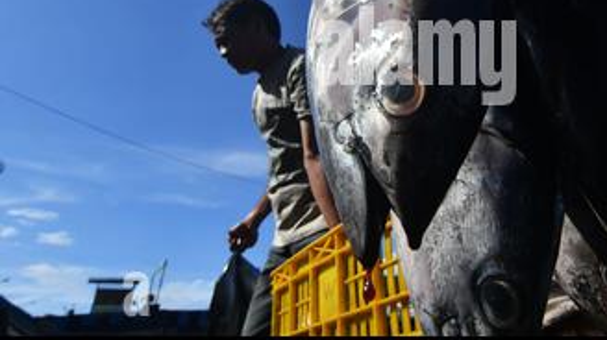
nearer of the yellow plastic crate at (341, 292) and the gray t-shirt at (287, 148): The yellow plastic crate.
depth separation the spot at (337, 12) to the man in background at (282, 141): 1.78 m.
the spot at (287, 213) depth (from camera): 2.80 m.
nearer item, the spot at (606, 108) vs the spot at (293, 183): The spot at (606, 108).
